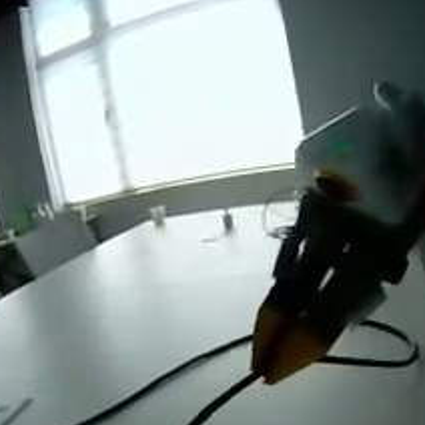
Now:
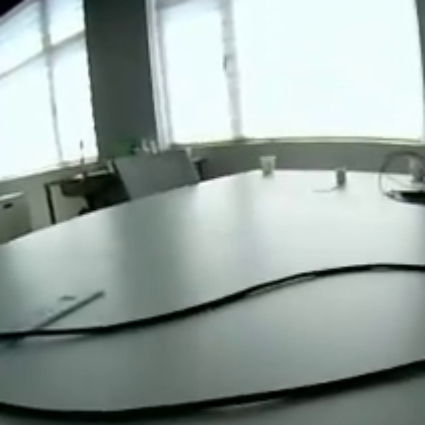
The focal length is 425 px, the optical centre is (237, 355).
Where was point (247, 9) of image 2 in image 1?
[123, 58]
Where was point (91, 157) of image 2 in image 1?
out of view
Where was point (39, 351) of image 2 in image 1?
out of view
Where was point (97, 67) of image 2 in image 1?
out of view
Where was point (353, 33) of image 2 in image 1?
[227, 67]
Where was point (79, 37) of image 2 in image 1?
out of view
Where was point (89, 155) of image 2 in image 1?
out of view
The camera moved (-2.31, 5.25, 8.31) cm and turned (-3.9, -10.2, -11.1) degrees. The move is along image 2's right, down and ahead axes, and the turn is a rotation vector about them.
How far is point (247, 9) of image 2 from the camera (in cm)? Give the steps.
Match in image 1: (123, 58)
Lens distortion: too large to triangulate
Depth ≈ 199.3 cm
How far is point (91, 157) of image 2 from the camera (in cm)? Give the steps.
Match in image 1: out of view, so can't triangulate
Depth ≈ 319.2 cm
